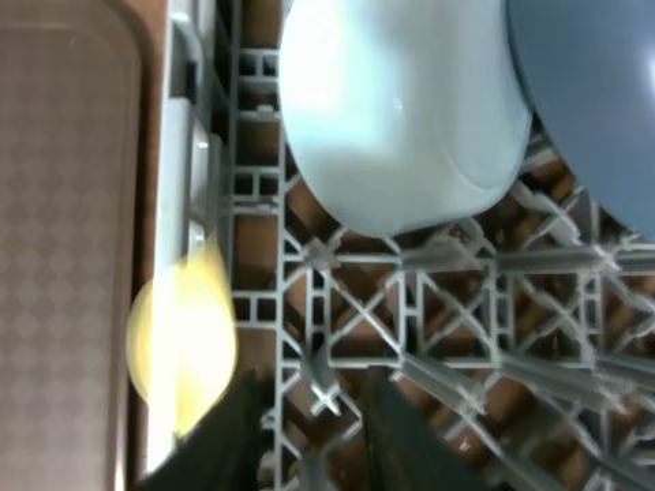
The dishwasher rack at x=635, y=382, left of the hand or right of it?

Right

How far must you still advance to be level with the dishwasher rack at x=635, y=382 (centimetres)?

Around 10.1 cm

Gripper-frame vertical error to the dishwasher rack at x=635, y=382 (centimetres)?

Down by 8.4 cm

